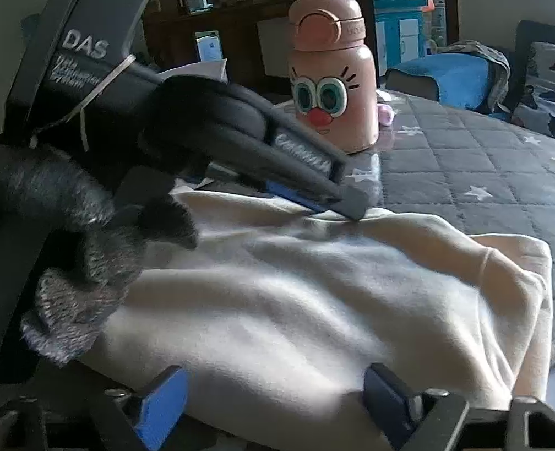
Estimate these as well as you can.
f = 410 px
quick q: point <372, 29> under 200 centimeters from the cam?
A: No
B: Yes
A: No
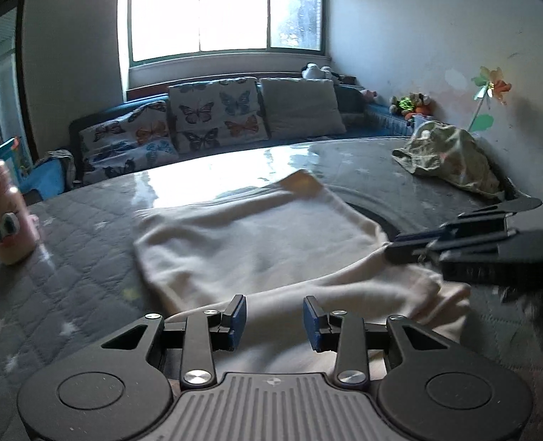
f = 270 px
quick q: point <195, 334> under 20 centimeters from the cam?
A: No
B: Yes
B: Yes
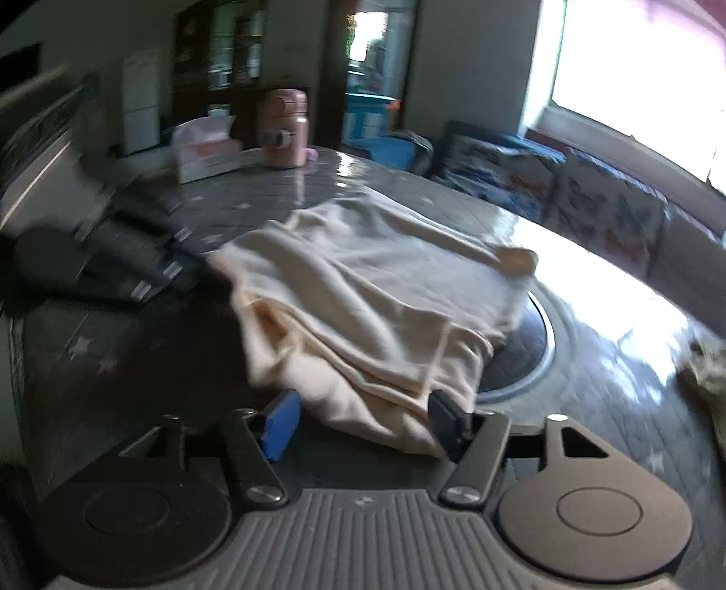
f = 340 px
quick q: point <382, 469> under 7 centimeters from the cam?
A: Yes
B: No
B: No
